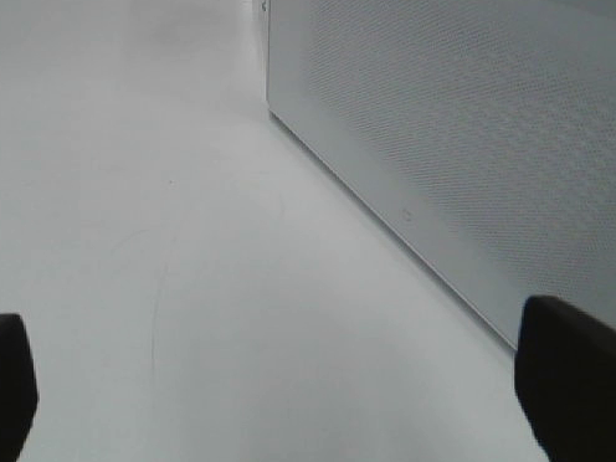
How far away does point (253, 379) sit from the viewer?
389 mm

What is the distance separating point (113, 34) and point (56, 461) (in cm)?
43.6

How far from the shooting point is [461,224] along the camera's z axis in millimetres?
394

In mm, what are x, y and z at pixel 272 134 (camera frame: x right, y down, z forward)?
(-31, -85, 537)

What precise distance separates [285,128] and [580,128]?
294 mm

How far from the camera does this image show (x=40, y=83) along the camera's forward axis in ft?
1.852

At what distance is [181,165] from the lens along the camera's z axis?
506 millimetres

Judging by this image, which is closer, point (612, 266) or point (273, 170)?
point (612, 266)

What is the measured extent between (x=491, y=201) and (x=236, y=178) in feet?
0.711

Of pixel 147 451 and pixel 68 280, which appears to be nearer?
pixel 147 451

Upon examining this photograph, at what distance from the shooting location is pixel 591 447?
0.336 feet

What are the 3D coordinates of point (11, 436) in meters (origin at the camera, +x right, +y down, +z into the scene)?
(-0.054, 0.037, 0.110)

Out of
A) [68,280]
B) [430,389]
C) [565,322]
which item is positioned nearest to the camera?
[565,322]

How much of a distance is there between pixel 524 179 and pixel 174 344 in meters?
0.237

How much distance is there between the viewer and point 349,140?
457mm

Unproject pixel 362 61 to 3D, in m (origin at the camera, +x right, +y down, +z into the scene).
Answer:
(0.035, -0.111, 0.402)

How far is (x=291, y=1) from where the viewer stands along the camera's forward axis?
44.1 cm

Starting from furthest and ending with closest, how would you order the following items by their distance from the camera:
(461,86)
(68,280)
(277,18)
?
(277,18)
(68,280)
(461,86)

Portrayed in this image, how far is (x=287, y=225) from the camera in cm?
47.1

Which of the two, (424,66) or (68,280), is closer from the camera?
(424,66)

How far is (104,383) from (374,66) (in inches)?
10.36

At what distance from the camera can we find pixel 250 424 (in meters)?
0.371

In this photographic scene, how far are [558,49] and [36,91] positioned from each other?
45.9cm
